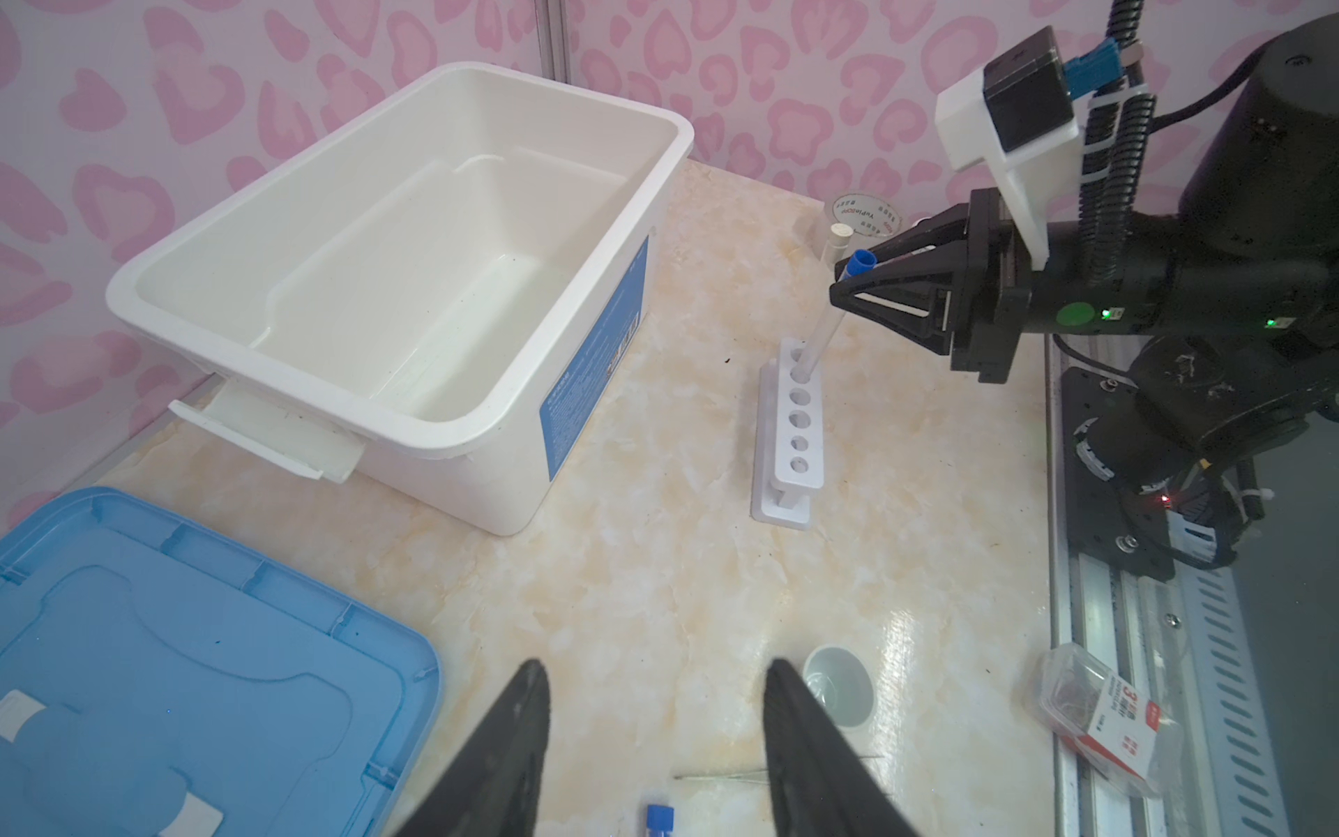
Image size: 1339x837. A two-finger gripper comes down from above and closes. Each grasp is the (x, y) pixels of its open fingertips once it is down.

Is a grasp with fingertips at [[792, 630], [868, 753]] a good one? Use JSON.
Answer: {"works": true}

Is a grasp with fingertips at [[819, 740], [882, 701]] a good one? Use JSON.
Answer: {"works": true}

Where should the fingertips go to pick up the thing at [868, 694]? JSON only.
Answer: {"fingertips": [[787, 624], [884, 743]]}

